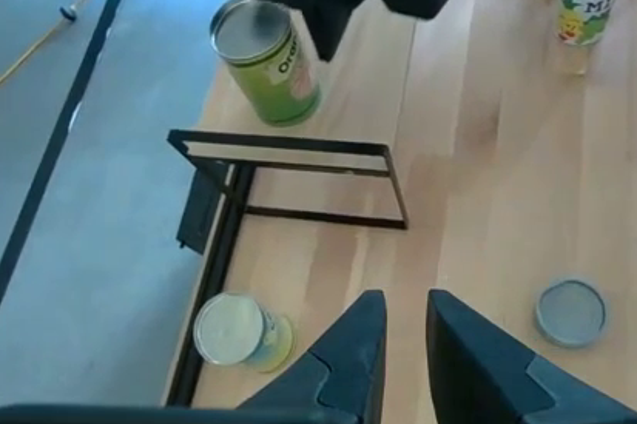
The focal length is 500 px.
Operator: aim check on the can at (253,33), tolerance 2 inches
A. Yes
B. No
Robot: B
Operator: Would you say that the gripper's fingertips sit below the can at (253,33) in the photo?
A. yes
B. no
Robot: A
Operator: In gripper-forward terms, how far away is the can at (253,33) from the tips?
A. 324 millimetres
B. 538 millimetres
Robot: A
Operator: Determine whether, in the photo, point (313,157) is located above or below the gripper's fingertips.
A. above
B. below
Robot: A
